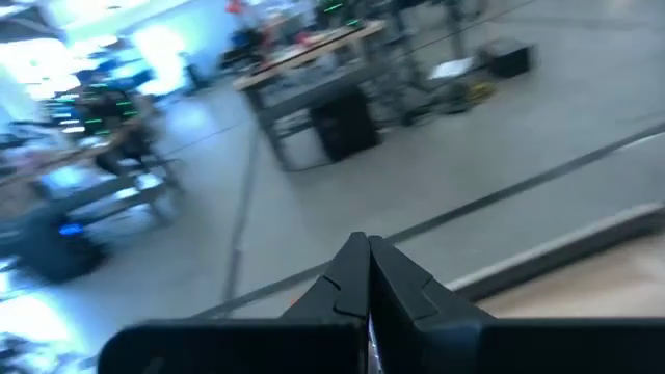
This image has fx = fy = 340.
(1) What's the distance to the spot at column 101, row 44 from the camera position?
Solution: around 4023 millimeters
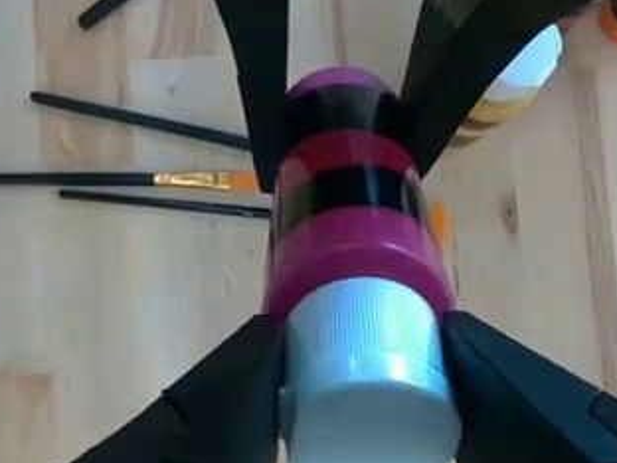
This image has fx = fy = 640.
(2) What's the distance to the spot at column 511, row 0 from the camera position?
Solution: around 123 millimeters
